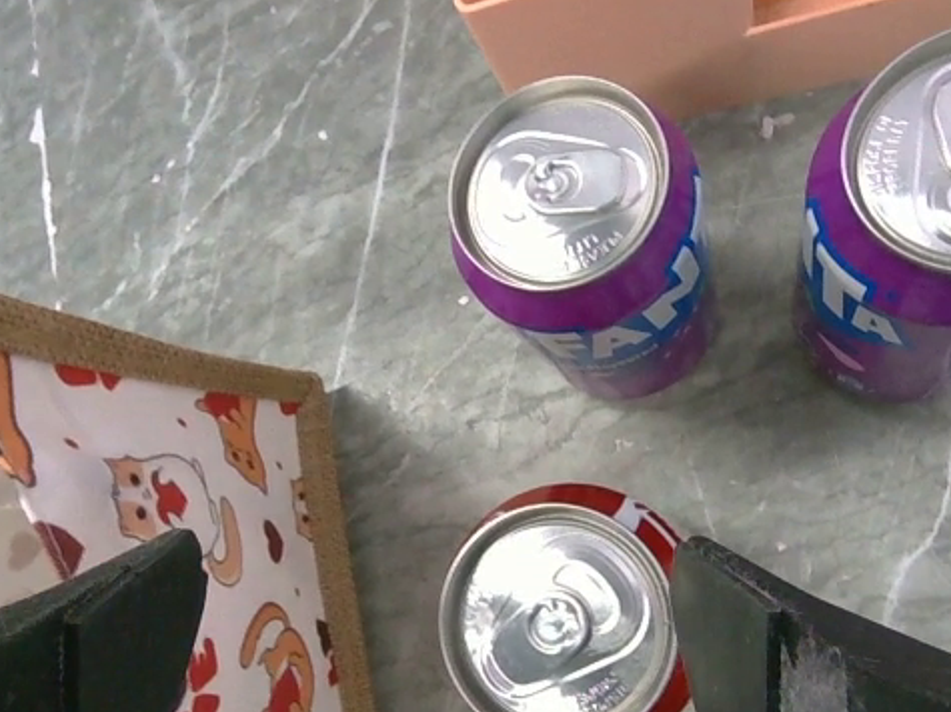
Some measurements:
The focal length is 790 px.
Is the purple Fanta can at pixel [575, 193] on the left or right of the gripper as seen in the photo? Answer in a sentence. The purple Fanta can at pixel [575, 193] is positioned to the gripper's right.
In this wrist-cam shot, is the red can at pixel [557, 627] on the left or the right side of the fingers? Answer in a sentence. Relative to the end effector, the red can at pixel [557, 627] falls on the right.
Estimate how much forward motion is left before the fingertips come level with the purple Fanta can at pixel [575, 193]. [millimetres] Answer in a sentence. The remaining forward travel before the fingers are even with the purple Fanta can at pixel [575, 193] is 85mm.
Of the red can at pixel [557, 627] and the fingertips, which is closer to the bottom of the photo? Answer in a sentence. The red can at pixel [557, 627] is nearer the bottom of the photo than the fingertips.
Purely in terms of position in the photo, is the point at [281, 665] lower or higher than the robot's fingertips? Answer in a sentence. The point at [281, 665] is lower in the photo.
